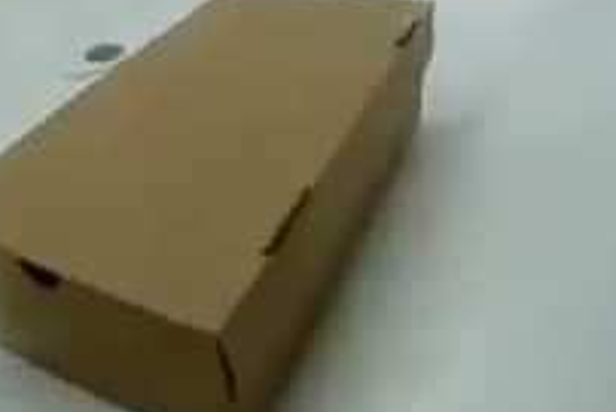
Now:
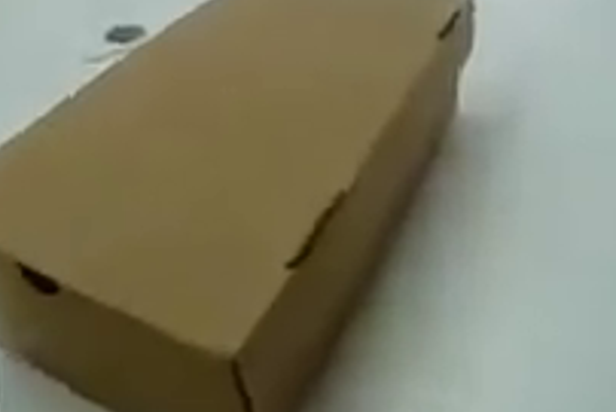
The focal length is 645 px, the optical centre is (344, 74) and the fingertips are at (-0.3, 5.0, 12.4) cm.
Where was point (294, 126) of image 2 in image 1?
[266, 132]
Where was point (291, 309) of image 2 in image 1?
[267, 295]
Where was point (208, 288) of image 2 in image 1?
[193, 275]
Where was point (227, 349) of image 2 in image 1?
[211, 327]
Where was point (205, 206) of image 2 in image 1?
[188, 204]
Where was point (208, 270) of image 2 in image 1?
[194, 260]
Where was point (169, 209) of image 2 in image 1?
[155, 207]
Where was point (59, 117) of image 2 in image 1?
[45, 133]
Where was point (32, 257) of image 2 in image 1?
[32, 255]
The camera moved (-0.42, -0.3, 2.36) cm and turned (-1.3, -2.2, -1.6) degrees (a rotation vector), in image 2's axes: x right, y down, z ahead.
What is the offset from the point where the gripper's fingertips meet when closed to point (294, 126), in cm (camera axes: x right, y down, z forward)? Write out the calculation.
Match in image 1: (266, 132)
Lens distortion: small
Without the rotation = (266, 132) rotated by (1.3, 2.2, 1.6) degrees = (290, 115)
Parallax in y = 115 - 126 = -11 px
Pixels from centre = 115 - 74 = 41 px
Depth = (focal length * move down - pixels from centre * move ahead) / parallax = (645 * (-0.3) - 41 * 2.36) / (-11) = (-193.5 - 96.76) / (-11) = -290.26 / (-11) = 26.4 cm
Right of the camera = (x - centre x) * depth / focal length = (294 - 344) * 26.4 / 645 = -2.0 cm
Down from the camera = (y - centre y) * depth / focal length = (126 - 74) * 26.4 / 645 = 2.1 cm
Offset = (right, down, depth) - fingertips = (-2.0, 2.1, 26.4) - (-0.3, 5.0, 12.4) = (-1.7, -2.9, 14.0) cm
Between the fingers? no
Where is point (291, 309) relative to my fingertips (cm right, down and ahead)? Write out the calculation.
Match in image 1: (267, 295)
Lens distortion: small
Without the rotation = (267, 295) rotated by (1.3, 2.2, 1.6) degrees = (287, 276)
Parallax in y = 276 - 309 = -33 px
Pixels from centre = 276 - 74 = 202 px
Depth = (focal length * move down - pixels from centre * move ahead) / parallax = (645 * (-0.3) - 202 * 2.36) / (-33) = (-193.5 - 476.72) / (-33) = -670.22 / (-33) = 20.3 cm
Right of the camera: about -1.8 cm
Down from the camera: about 7.8 cm
Offset = (right, down, depth) - fingertips = (-1.8, 7.8, 20.3) - (-0.3, 5.0, 12.4) = (-1.5, 2.8, 7.9) cm
Between the fingers? no
